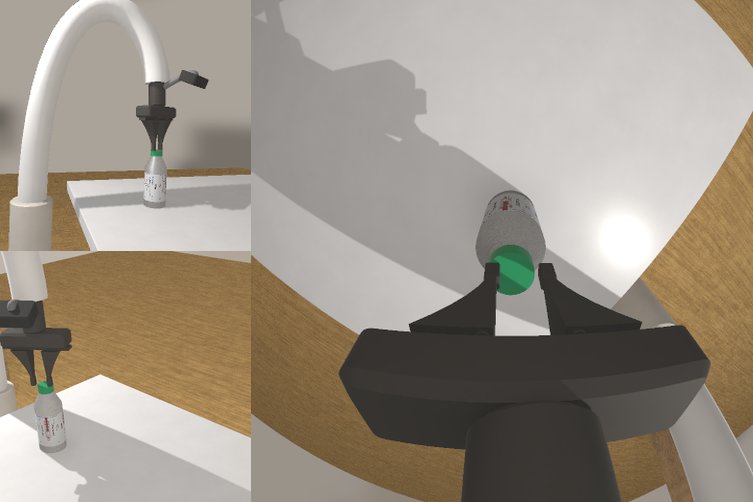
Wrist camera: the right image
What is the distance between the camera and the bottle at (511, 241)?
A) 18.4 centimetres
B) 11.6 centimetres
A
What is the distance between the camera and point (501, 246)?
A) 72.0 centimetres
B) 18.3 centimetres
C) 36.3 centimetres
B
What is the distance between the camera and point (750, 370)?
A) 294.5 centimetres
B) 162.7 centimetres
B
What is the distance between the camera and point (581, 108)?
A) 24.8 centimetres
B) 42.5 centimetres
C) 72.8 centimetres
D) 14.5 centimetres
A
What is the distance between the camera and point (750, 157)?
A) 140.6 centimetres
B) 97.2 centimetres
B
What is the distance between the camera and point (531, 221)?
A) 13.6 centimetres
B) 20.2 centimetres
B
